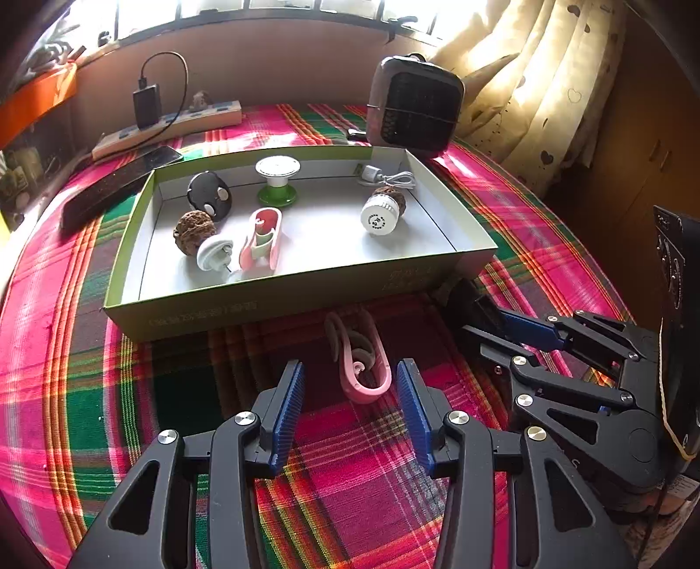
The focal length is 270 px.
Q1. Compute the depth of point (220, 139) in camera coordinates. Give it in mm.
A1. 281 mm

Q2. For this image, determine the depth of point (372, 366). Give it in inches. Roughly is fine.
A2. 5 in

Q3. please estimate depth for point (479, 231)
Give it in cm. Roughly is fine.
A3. 18 cm

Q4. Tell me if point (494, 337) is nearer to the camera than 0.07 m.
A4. no

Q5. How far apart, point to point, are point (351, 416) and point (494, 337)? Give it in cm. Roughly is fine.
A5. 9 cm

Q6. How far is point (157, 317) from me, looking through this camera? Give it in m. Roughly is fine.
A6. 0.11 m

